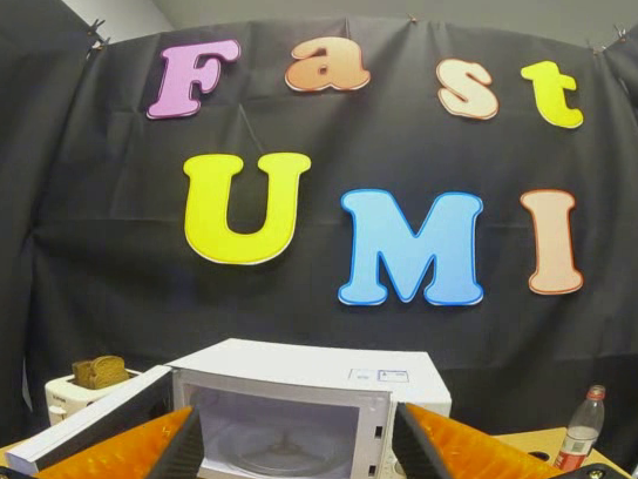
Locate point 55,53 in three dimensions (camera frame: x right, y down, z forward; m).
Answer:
(-0.990, -0.838, 1.000)

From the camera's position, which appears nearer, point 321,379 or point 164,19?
point 321,379

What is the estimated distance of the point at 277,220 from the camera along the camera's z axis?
2.906ft

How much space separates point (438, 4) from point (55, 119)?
217.3cm

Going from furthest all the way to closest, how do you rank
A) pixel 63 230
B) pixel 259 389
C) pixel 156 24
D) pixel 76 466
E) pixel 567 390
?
1. pixel 156 24
2. pixel 63 230
3. pixel 567 390
4. pixel 259 389
5. pixel 76 466

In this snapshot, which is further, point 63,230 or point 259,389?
point 63,230

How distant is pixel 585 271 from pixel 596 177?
0.303m

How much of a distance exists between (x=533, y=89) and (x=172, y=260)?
45.62 inches

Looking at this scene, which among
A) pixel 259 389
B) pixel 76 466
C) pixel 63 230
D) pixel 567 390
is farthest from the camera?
pixel 63 230

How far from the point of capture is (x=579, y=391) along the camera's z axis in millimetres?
694

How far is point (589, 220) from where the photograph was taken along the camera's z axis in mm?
796

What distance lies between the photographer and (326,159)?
0.912m

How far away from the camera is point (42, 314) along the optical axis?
33.13 inches

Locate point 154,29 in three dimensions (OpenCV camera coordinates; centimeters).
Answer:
(-105.7, -160.4, 194.1)

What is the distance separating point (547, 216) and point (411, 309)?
1.464ft

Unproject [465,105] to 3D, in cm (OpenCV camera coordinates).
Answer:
(40.5, -42.0, 91.3)

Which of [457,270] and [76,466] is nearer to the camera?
[76,466]

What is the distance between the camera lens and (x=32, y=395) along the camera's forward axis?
0.793 m

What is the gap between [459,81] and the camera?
0.931m

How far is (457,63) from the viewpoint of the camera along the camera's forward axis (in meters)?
0.945

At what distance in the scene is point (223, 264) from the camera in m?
0.881

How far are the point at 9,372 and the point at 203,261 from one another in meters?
0.769

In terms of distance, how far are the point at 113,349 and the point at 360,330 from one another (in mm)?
658
